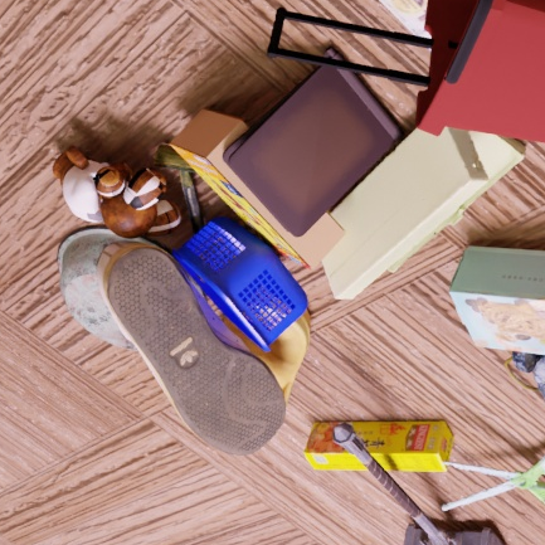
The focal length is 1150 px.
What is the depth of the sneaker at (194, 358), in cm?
102.5
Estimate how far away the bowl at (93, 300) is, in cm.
111.0
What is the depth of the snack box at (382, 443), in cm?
114.0
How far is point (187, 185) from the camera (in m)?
0.976
